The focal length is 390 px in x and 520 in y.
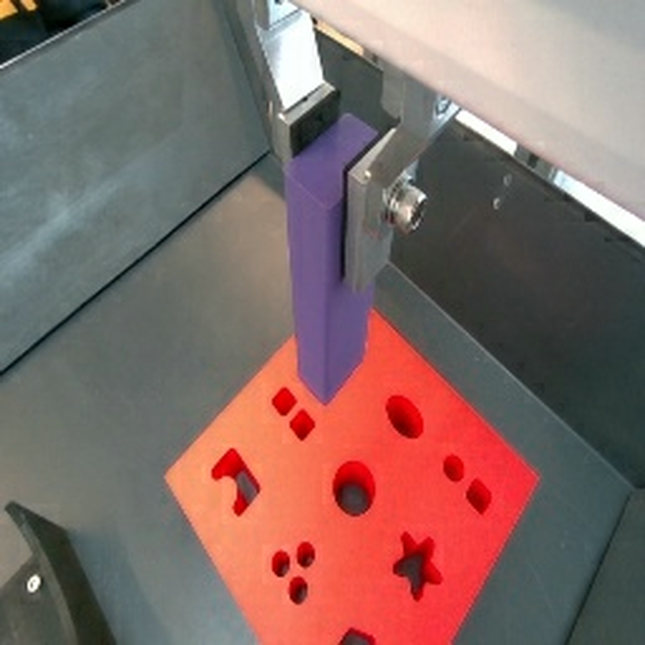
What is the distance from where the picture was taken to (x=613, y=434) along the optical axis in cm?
37.2

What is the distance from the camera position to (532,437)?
39.9 cm

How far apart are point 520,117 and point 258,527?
0.309 metres

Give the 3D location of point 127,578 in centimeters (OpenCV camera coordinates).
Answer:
(-17.1, 17.5, 35.4)

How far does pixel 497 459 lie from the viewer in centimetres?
34.0

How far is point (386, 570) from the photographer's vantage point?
30.6 centimetres

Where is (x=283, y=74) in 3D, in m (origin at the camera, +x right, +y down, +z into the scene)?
(-0.010, -0.058, 0.122)

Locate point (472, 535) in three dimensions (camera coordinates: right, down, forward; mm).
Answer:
(127, 129, 315)

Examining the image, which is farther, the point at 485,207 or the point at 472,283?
the point at 472,283

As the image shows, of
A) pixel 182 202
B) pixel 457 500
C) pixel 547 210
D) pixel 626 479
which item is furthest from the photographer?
pixel 182 202

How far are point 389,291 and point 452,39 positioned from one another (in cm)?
41.8

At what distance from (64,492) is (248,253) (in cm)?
28.2

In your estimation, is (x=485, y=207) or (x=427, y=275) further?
(x=427, y=275)

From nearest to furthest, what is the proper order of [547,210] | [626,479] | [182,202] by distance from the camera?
[547,210] → [626,479] → [182,202]

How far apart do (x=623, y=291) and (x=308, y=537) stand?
0.303 metres

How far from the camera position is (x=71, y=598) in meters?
0.307

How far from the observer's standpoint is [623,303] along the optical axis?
12.96 inches

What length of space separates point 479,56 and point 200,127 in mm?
537

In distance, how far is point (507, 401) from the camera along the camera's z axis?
41.6cm

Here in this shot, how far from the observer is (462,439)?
349 millimetres

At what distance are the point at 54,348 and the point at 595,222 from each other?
0.562 m

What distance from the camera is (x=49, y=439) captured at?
16.16 inches
